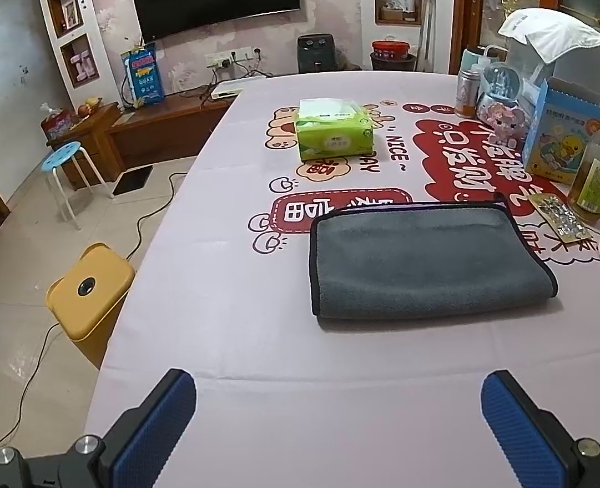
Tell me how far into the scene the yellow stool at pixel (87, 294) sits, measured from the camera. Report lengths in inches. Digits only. 34.5
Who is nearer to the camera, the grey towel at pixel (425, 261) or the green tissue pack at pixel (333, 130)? grey towel
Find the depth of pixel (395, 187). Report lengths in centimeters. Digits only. 52.7
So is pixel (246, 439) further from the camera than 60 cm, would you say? no
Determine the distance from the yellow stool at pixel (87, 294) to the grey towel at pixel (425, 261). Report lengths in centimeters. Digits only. 93.5
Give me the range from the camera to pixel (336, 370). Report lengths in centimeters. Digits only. 33.0
